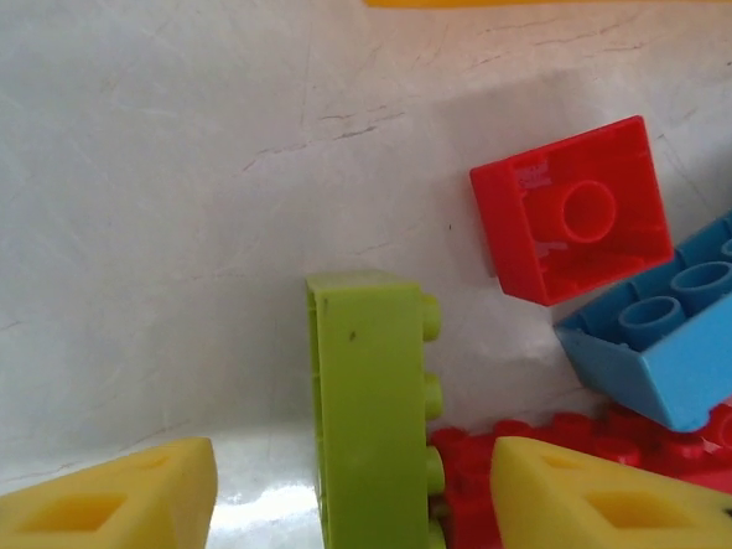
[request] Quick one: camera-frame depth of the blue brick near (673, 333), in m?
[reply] I'd estimate 0.099 m.
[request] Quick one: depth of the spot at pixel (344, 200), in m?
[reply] I'd estimate 0.115 m.
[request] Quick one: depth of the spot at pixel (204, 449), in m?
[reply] I'd estimate 0.085 m.
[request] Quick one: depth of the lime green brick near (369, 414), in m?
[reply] I'd estimate 0.089 m.
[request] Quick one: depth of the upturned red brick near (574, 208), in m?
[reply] I'd estimate 0.105 m.
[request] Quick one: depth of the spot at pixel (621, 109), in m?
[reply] I'd estimate 0.126 m.
